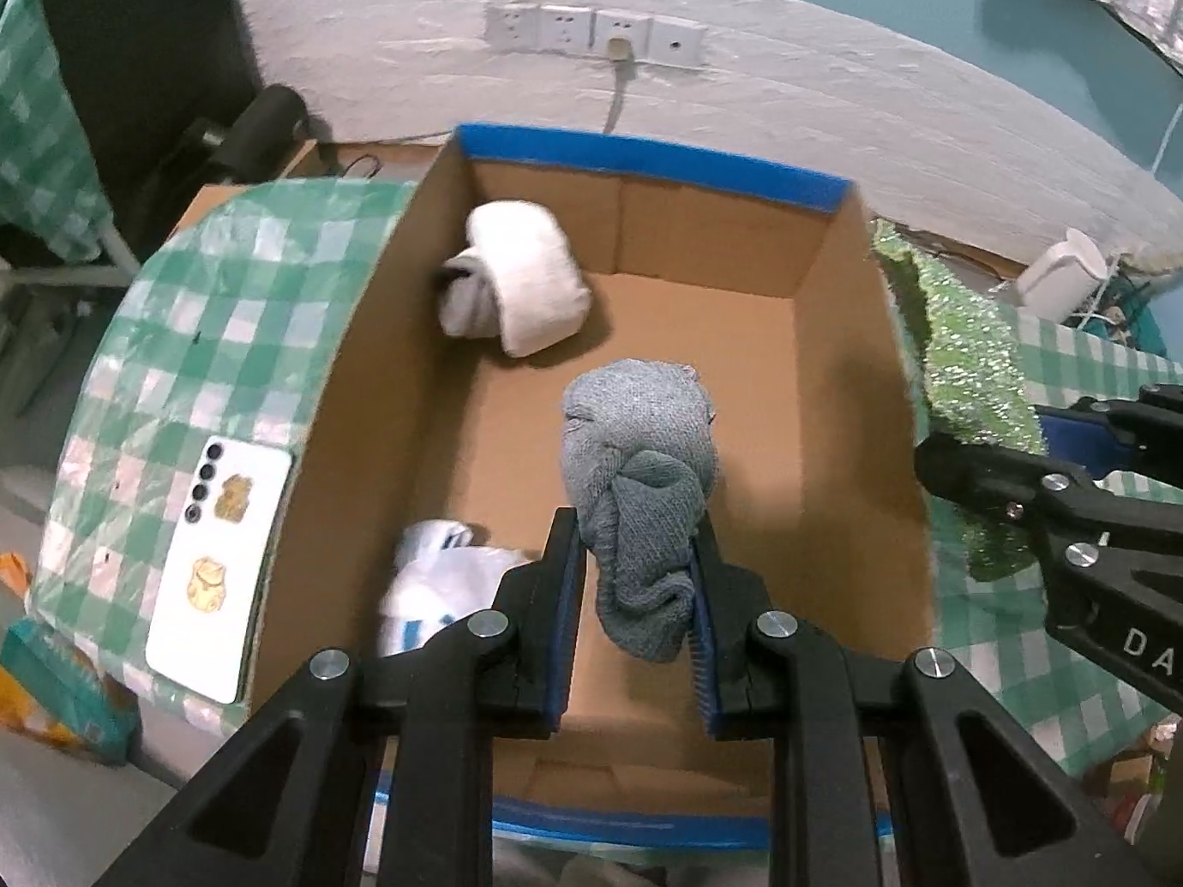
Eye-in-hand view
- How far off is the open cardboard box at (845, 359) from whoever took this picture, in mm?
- 256 mm
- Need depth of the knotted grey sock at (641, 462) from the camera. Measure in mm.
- 109 mm
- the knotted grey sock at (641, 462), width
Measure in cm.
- 2.8 cm
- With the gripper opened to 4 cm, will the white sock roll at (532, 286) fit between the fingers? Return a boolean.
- false
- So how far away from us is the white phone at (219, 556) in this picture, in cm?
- 22.9 cm
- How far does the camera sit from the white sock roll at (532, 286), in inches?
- 9.9 in
